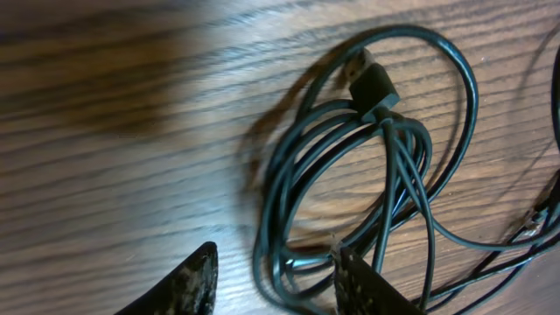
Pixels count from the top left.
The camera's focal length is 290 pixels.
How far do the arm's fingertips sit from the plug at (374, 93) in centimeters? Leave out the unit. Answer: 7.5
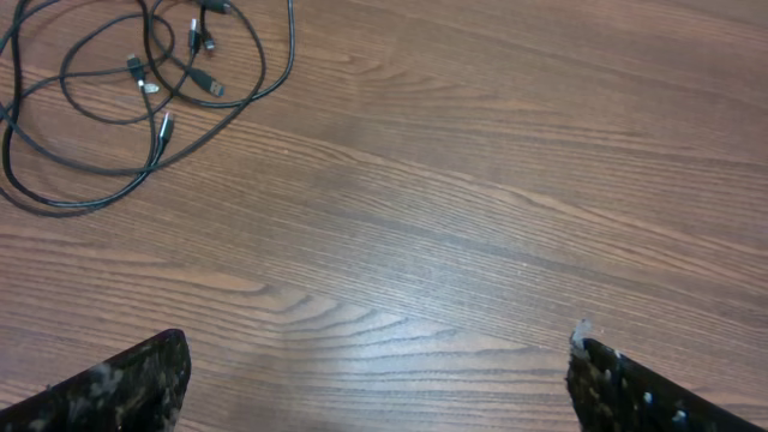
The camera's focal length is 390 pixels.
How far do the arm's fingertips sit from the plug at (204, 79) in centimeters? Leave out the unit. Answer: 42.1
